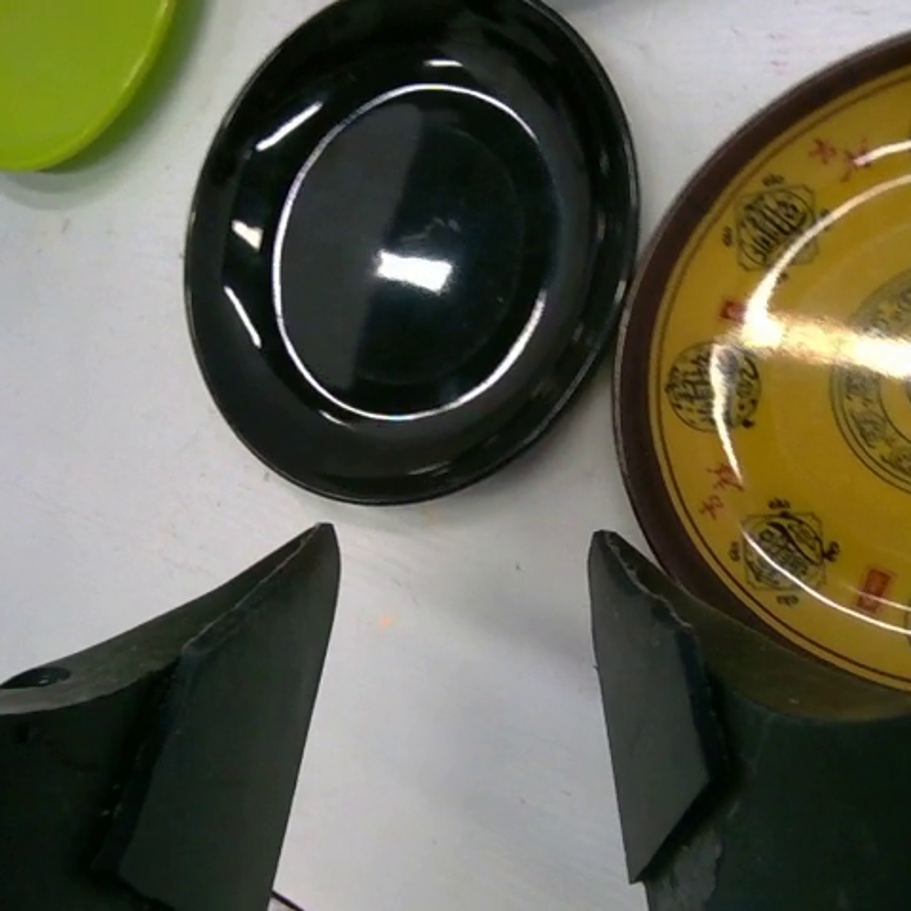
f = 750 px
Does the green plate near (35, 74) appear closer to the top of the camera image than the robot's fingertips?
yes
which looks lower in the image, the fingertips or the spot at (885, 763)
the spot at (885, 763)
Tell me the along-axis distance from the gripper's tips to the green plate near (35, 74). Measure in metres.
0.224 metres
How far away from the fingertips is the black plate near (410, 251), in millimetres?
111 millimetres
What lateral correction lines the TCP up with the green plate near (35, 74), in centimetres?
17.8 centimetres left
